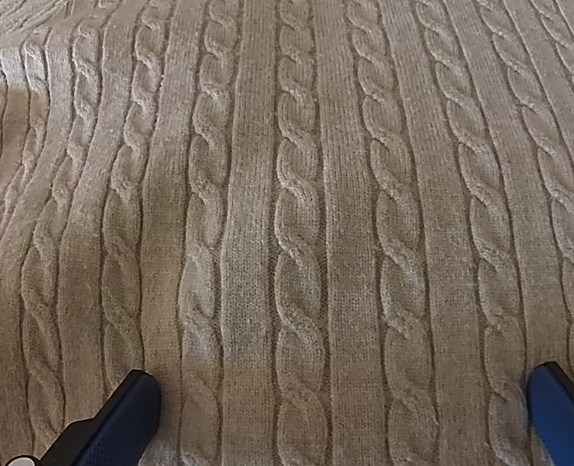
Relative to the camera, the spot at (465, 377) sits at a depth of 3.5 in.
The distance between the lens and the spot at (28, 399) is 3.9 in.
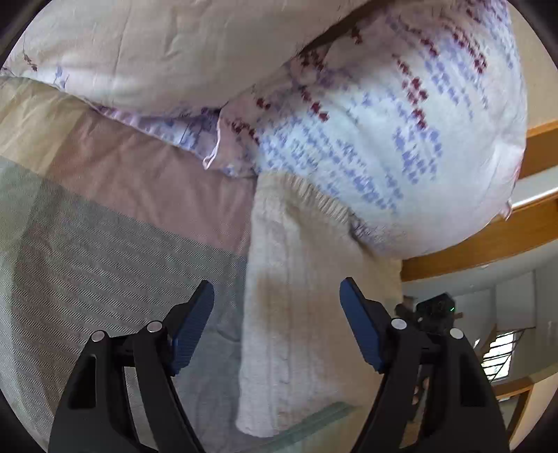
Relative to the camera, the spot at (212, 409) sits at a depth of 5.7 in.
The distance between the lens and the spot at (199, 271) is 7.4 in.
